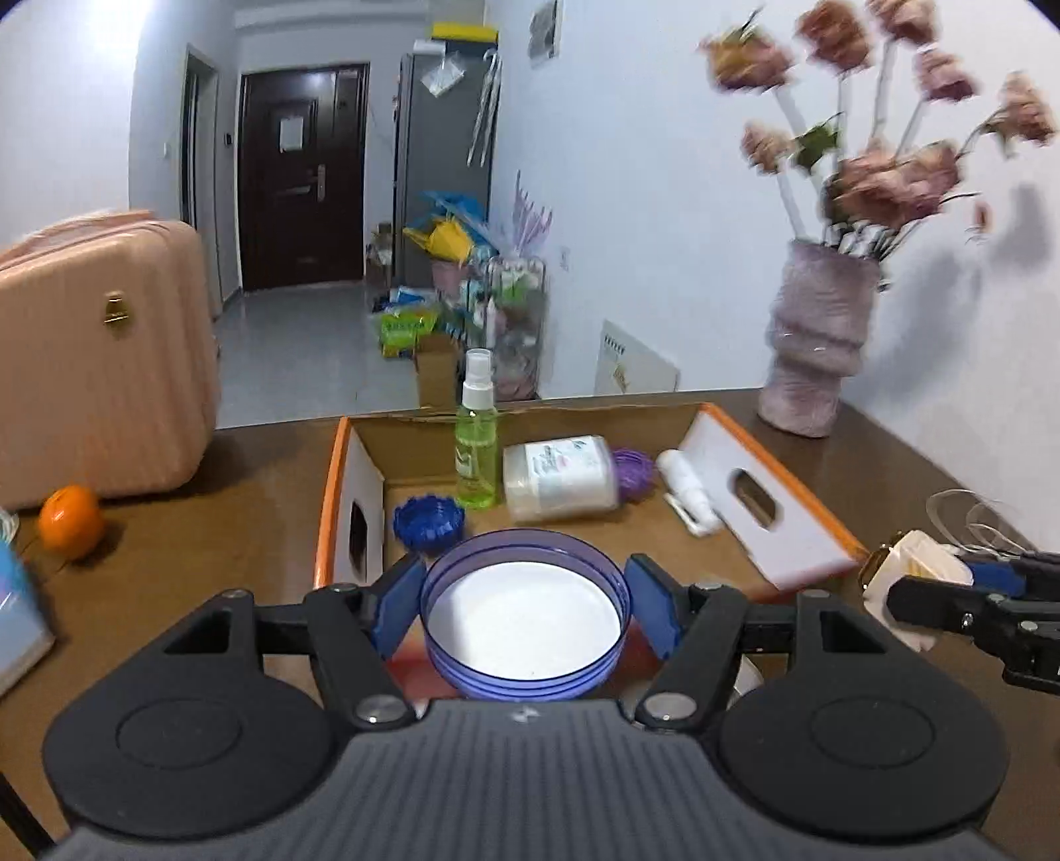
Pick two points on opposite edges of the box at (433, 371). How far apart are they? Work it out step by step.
True size: about 17.3 cm
Opposite edges: (416, 371), (456, 372)
Size in pixels = sqrt((456 - 416)^2 + (372 - 371)^2) = 40 px
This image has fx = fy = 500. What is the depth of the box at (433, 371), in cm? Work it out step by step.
Distance = focal length * true size / size in pixels = 500 * 17.3 / 40 = 216.2 cm
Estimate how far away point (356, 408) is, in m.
2.18
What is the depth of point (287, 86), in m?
3.16
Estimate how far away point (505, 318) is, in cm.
205.0
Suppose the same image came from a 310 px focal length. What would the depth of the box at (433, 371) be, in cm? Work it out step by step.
Distance = focal length * true size / size in pixels = 310 * 17.3 / 40 = 134.1 cm
